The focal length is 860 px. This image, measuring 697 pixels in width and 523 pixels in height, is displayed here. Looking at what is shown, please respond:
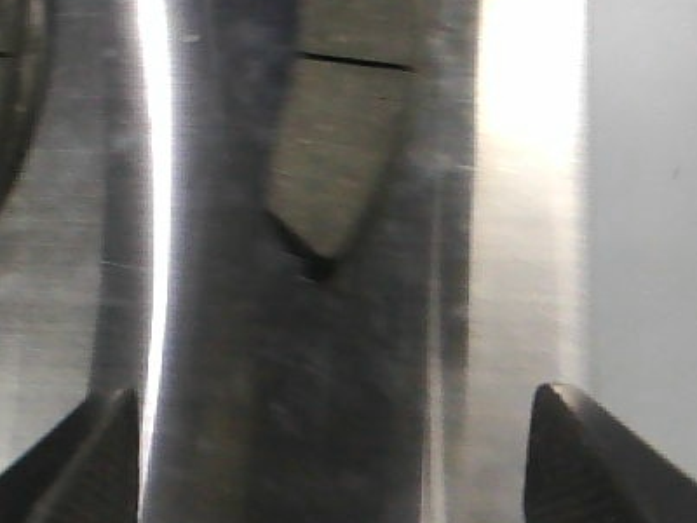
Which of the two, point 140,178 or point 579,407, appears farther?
point 140,178

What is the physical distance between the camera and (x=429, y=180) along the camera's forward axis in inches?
9.40

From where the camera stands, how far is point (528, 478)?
113 millimetres

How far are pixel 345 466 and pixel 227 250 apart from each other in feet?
0.23

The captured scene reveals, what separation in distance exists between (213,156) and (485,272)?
85 mm

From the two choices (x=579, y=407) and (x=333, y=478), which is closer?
(x=579, y=407)

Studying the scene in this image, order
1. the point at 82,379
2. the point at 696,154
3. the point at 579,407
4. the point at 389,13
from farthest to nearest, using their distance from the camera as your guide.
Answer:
the point at 696,154 → the point at 82,379 → the point at 389,13 → the point at 579,407

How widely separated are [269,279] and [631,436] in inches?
6.26

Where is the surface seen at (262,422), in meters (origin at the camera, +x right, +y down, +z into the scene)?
(-0.025, 0.046, 0.245)

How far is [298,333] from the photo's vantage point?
244 mm

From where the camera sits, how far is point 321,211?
232mm

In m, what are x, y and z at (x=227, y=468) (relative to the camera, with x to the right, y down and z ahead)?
(-0.034, 0.059, 0.246)

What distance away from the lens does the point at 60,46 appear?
252mm

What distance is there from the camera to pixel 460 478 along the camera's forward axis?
23.7cm

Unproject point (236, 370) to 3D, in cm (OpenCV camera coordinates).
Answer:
(-3.2, 3.1, 24.6)

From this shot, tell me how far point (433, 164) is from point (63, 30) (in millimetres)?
117

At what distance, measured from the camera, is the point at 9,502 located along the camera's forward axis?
80 mm

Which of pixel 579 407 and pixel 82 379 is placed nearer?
pixel 579 407

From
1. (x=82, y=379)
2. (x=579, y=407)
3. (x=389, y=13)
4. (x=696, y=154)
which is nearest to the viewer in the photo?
(x=579, y=407)

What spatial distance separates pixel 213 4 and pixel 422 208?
8.7 centimetres

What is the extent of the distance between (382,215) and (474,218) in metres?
0.03

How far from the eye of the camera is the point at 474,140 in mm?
238

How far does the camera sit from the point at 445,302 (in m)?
0.24
